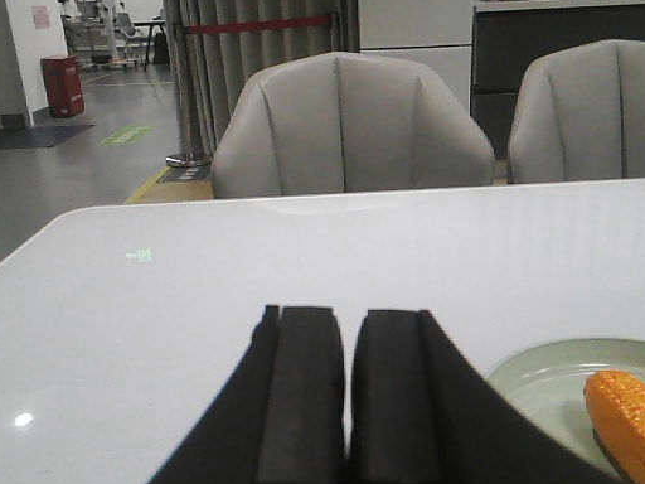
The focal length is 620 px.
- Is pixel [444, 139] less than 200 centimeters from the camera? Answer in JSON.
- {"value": true}
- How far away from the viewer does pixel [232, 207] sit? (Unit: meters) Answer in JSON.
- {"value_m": 0.854}
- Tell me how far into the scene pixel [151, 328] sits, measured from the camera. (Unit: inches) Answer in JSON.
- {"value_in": 21.9}
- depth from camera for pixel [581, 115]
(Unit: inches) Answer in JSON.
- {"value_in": 44.4}
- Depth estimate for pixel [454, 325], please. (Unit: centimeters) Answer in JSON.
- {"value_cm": 52.4}
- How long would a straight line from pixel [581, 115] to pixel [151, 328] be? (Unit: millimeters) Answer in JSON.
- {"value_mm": 906}
